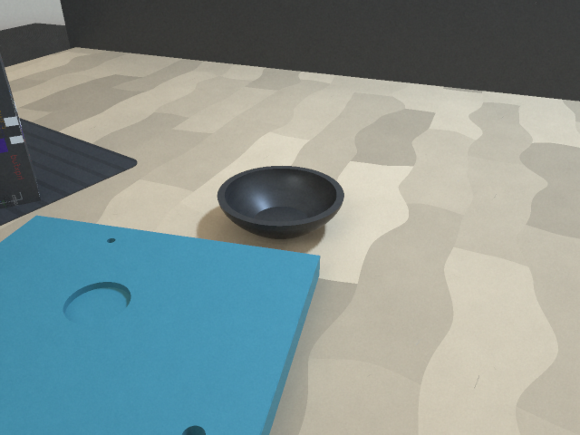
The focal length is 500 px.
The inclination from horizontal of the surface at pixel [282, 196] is 40°.
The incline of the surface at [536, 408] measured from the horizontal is 0°.
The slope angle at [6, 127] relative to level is 90°.
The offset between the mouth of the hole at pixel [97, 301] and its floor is 0.4 cm.
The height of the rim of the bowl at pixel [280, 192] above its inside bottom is 2.1 cm.
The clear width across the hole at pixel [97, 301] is 3.2 cm.
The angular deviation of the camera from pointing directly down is 59°.
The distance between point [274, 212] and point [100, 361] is 16.3 cm.
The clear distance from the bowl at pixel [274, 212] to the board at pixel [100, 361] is 1.2 cm.
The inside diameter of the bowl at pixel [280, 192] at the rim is 7.3 cm.
